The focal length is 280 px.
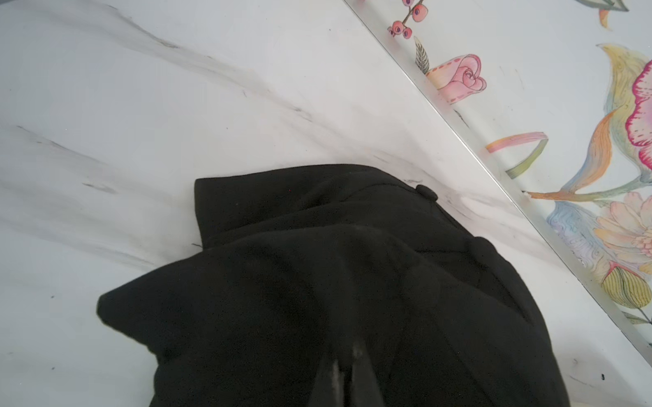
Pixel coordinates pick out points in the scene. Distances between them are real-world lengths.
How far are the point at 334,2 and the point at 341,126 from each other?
130mm

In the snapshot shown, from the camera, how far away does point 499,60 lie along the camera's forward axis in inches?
10.11

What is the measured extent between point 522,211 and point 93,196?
0.386 m

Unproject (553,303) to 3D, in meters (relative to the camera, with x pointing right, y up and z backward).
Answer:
(0.233, -0.095, -0.265)

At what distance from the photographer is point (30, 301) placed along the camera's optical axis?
0.156 meters

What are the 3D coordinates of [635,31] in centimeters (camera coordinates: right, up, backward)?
(23.2, 12.1, -18.6)

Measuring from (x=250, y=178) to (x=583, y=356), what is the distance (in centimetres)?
35.6

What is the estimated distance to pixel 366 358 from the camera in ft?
0.274

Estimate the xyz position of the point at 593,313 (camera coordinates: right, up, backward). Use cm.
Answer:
(29.2, -11.3, -28.0)

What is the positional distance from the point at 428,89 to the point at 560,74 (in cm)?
11.9

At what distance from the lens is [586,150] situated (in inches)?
9.94

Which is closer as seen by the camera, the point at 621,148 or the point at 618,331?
the point at 621,148

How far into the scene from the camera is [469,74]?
0.930 ft

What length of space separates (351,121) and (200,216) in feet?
0.463

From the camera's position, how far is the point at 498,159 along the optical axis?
31.7 centimetres

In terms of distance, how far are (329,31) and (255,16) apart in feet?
0.221

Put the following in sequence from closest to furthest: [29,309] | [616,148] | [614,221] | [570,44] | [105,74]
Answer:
[29,309] < [105,74] < [570,44] < [616,148] < [614,221]

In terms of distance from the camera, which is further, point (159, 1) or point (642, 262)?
point (642, 262)

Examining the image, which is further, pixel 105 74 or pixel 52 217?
pixel 105 74

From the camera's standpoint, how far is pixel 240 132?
8.33 inches

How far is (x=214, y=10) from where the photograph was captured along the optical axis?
0.230 meters

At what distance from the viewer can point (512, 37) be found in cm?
24.0

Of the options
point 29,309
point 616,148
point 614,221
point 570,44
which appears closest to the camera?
point 29,309
